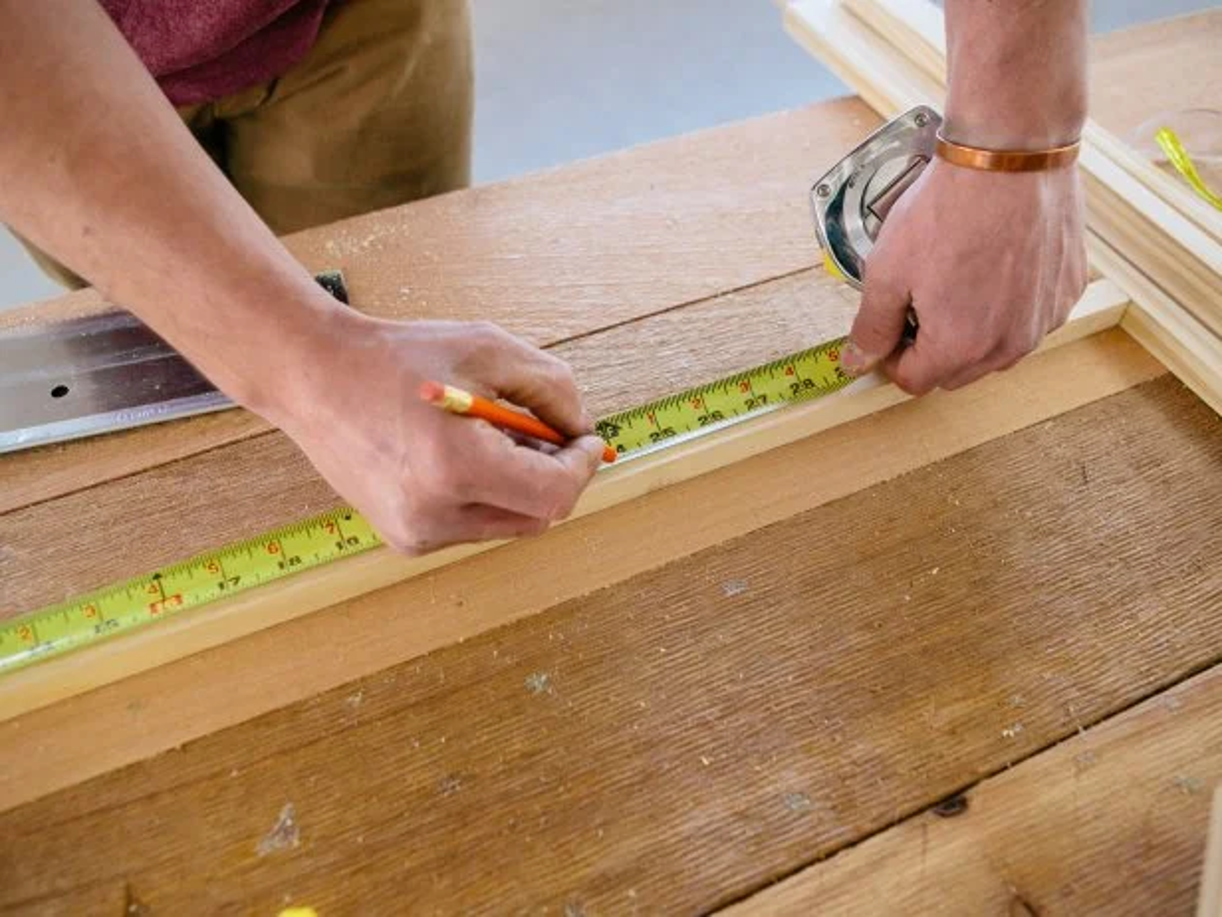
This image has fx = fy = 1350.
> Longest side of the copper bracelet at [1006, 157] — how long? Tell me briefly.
A ruler laid along the copper bracelet at [1006, 157] would read about 64 millimetres.
